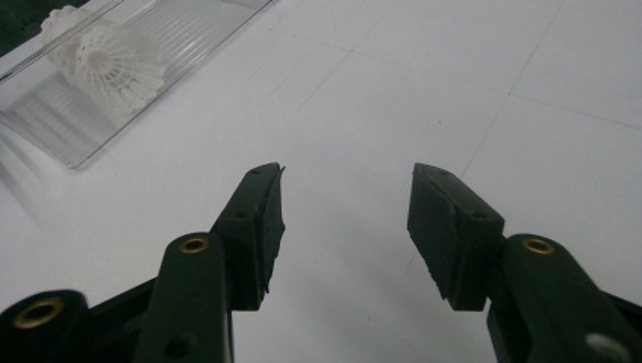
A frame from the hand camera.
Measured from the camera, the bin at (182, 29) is 33 centimeters away.
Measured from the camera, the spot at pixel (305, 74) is 26 centimeters away.
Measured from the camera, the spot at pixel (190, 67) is 29 centimeters away.
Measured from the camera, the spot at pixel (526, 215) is 16 centimeters away.
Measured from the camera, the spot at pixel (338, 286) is 16 centimeters away.
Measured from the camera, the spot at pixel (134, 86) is 29 centimeters away.
